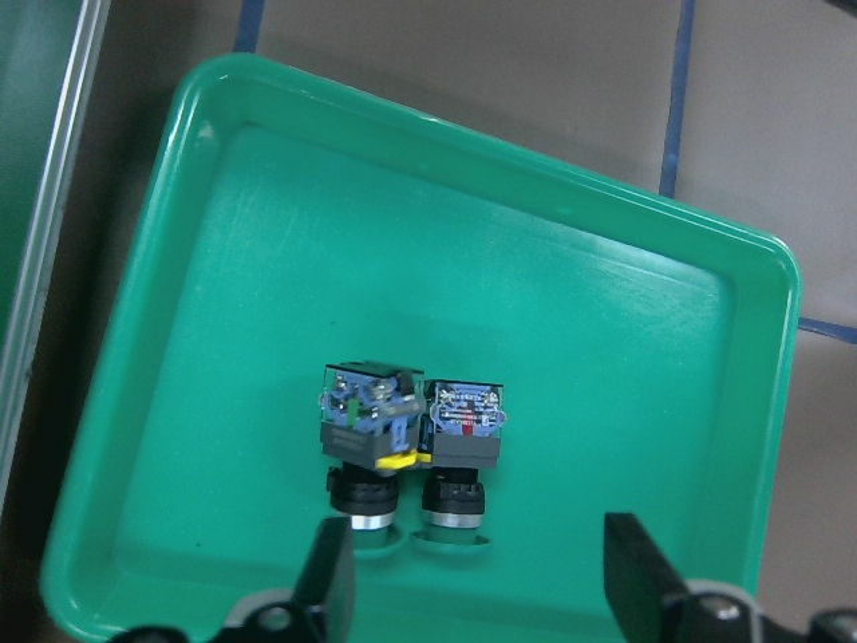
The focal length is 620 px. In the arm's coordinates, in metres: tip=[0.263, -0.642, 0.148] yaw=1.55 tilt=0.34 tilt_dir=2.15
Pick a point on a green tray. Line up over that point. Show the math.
Green tray: pixel (255, 268)
Spot straight below the gripper: (387, 481)
Gap right in the image: about -0.056 m
Gap up in the image: about 0.097 m
Image right, in the arm's axes = (cos(yaw), sin(yaw)) = (cos(1.55), sin(1.55)) = (0.021, 1.000)
Image up, in the arm's axes = (-sin(yaw), cos(yaw)) = (-1.000, 0.021)
Move = gap right * image right + gap up * image up = -0.056 * (0.021, 1.000) + 0.097 * (-1.000, 0.021) = (-0.098, -0.054) m
Target = tip + move = (0.263, -0.642) + (-0.098, -0.054) = (0.165, -0.696) m
Length of the move = sqrt((-0.098)^2 + (-0.054)^2) = 0.112 m
Already lined up (within 0.02 m)? 0.112 >= 0.02, so no
